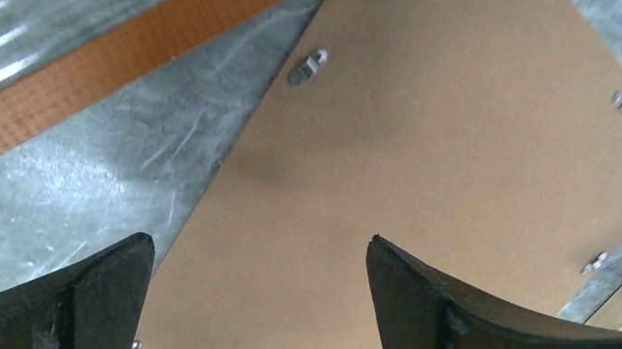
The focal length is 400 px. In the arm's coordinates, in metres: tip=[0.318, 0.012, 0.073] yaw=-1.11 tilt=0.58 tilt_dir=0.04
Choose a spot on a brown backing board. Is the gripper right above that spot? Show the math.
Brown backing board: pixel (452, 144)
Going straight down, the gripper lands at: (230, 185)
Error right in the image ≈ 0.131 m
Error up in the image ≈ 0.016 m
Image right, in the arm's axes = (cos(yaw), sin(yaw)) = (cos(-1.11), sin(-1.11)) = (0.445, -0.896)
Image up, in the arm's axes = (-sin(yaw), cos(yaw)) = (0.896, 0.445)
Move = error right * image right + error up * image up = 0.131 * (0.445, -0.896) + 0.016 * (0.896, 0.445) = (0.073, -0.110) m
Target = tip + move = (0.318, 0.012) + (0.073, -0.110) = (0.391, -0.098) m
Distance to move = sqrt(0.073^2 + (-0.110)^2) = 0.132 m
Lined up (within 0.02 m)? 0.132 >= 0.02, so no
